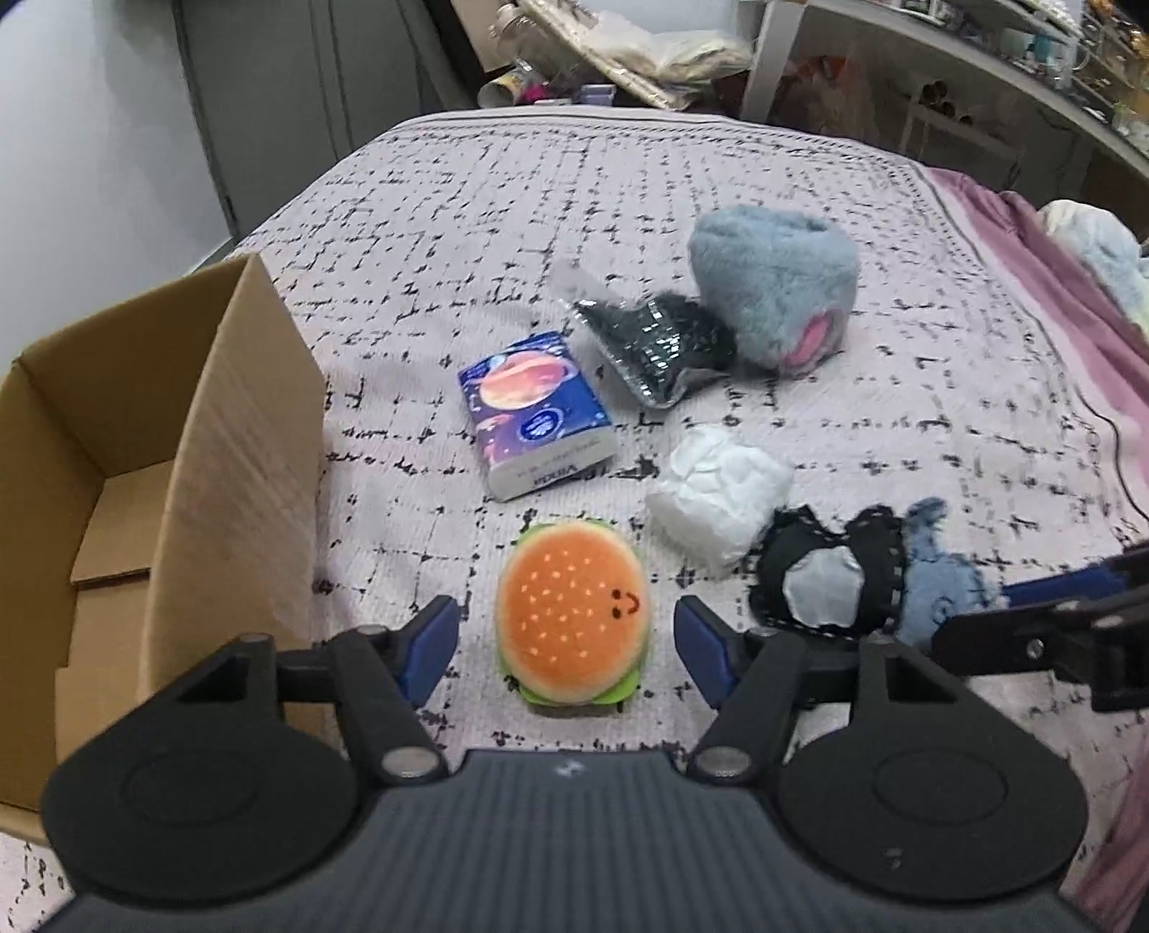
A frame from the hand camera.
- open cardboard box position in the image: [238, 460]
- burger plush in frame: yes
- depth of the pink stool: pink stool not found
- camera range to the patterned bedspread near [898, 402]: 20 cm
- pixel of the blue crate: not visible
